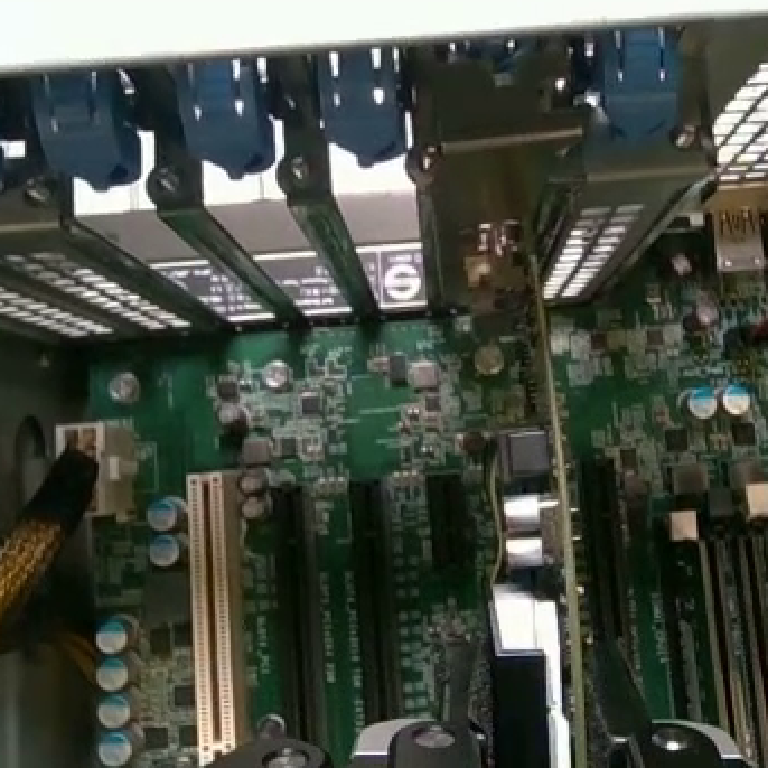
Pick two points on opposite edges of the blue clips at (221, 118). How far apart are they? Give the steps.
Physical size ≈ 1.2 cm
Opposite edges: (185, 128), (265, 107)
Size in the image = √((265 - 185)² + (128 - 107)²) = 83 px
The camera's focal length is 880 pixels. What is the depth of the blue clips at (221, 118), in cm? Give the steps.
Depth = focal length · physical size / size in the image = 880 · 1.2 / 83 = 12.7 cm
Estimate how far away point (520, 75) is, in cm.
13.7
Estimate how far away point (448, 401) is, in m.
0.243
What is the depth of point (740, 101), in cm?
16.9
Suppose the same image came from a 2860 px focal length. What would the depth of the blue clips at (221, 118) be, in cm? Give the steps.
Depth = focal length · physical size / size in the image = 2860 · 1.2 / 83 = 41.3 cm
